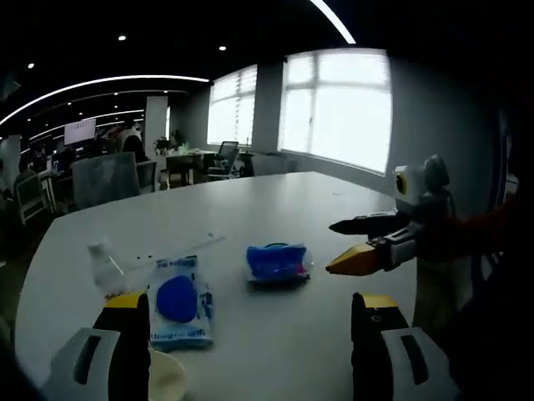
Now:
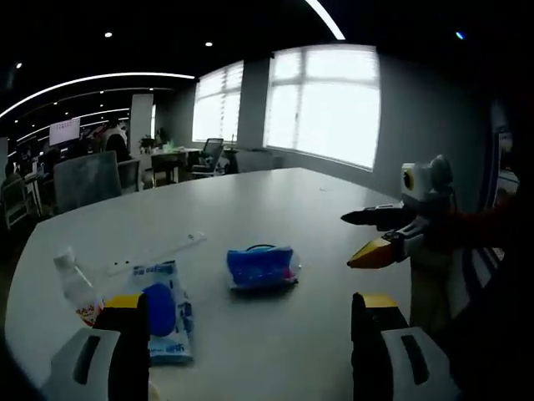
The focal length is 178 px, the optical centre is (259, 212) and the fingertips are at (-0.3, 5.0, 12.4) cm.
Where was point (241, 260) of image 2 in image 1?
[260, 256]
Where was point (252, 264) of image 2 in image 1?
[269, 259]
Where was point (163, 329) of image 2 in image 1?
[185, 317]
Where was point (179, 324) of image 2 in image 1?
[201, 312]
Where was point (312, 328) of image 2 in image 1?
[321, 320]
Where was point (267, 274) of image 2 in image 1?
[282, 269]
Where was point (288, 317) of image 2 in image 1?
[299, 310]
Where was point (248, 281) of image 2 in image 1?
[265, 274]
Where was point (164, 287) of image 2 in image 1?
[186, 279]
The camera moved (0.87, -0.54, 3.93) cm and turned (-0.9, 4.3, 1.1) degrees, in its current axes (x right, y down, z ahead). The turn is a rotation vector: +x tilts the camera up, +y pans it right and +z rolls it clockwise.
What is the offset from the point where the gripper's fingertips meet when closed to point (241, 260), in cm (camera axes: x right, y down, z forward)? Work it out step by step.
Same point in image 1: (260, 256)
Lens distortion: small
With the camera's turn undone = (260, 256) rotated by (0.9, -4.3, -1.1) degrees = (247, 253)
Shift in y = 253 - 260 = -7 px, too small to triangulate
Estimated depth ≈ 33.5 cm
Right of the camera ≈ -3.4 cm
Down from the camera ≈ 9.2 cm
Offset = (right, down, depth) - fingertips = (-3.4, 9.2, 33.5) - (-0.3, 5.0, 12.4) = (-3.1, 4.2, 21.1) cm
Between the fingers? no
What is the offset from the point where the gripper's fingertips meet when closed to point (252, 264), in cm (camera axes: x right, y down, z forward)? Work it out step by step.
Same point in image 1: (269, 259)
Lens distortion: small
With the camera's turn undone = (269, 259) rotated by (0.9, -4.3, -1.1) degrees = (256, 256)
Shift in y = 256 - 264 = -8 px, too small to triangulate
Estimated depth ≈ 33.2 cm
Right of the camera ≈ -1.3 cm
Down from the camera ≈ 10.0 cm
Offset = (right, down, depth) - fingertips = (-1.3, 10.0, 33.2) - (-0.3, 5.0, 12.4) = (-1.0, 5.0, 20.8) cm
Between the fingers? no
